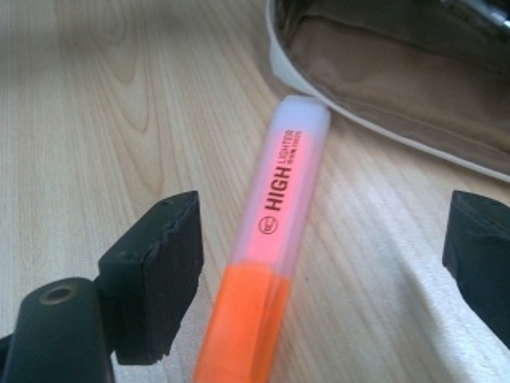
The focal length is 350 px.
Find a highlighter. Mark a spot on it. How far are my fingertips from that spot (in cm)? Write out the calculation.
Where the fingertips would meet: pixel (320, 212), depth: about 11.2 cm
Highlighter: pixel (239, 341), depth: about 11.4 cm
Ahead = object depth - fingertip depth = 11.4 - 11.2 = 0.2 cm
Right of the fingertips: about -2.6 cm
Down from the fingertips: about 4.2 cm
Distance = sqrt(ahead^2 + right^2 + down^2) = sqrt(0.2^2 + (-2.6)^2 + 4.2^2) = 4.9 cm
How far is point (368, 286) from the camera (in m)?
0.130
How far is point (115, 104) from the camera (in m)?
0.190
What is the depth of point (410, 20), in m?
0.169
